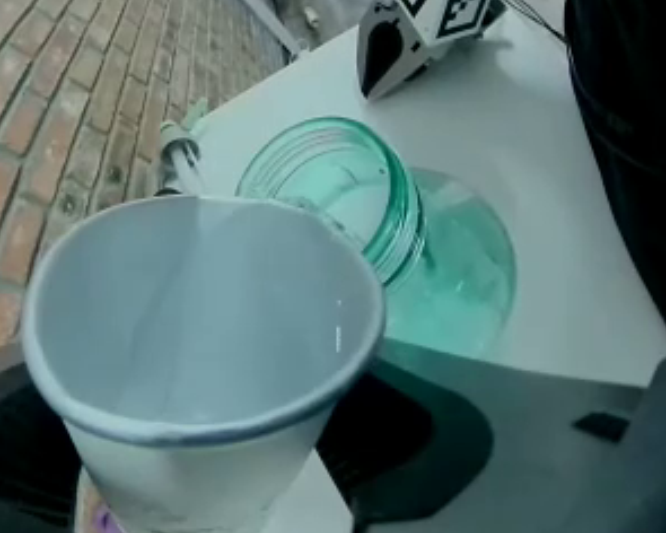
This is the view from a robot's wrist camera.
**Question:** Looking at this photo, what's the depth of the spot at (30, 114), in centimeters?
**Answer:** The spot at (30, 114) sits about 32.7 cm away.

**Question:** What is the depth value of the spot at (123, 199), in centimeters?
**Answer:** Maybe 48.4 cm.

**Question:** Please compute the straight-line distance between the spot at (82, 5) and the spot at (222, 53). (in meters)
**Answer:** 0.564 m or so.

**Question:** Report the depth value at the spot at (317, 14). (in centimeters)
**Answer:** Close to 164.8 cm.

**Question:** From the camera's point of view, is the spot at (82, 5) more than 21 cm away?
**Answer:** yes

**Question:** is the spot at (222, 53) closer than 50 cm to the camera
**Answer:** no

